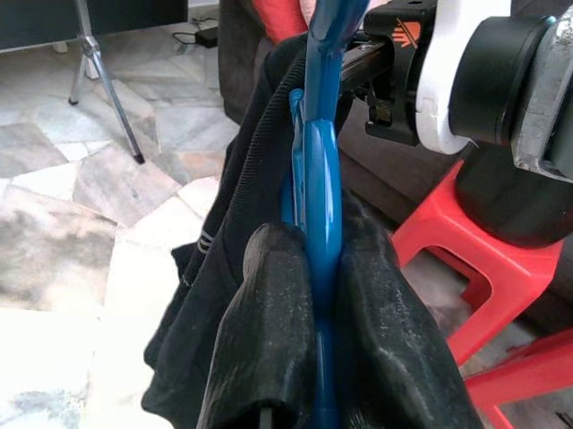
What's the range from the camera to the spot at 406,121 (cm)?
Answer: 15.4 cm.
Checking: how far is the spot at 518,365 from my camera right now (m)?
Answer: 0.814 m.
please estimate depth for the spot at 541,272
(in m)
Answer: Maybe 0.731 m.
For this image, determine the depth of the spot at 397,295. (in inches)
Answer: I'd say 2.4 in.
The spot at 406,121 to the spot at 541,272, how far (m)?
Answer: ~0.753 m
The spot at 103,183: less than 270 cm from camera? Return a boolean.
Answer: true
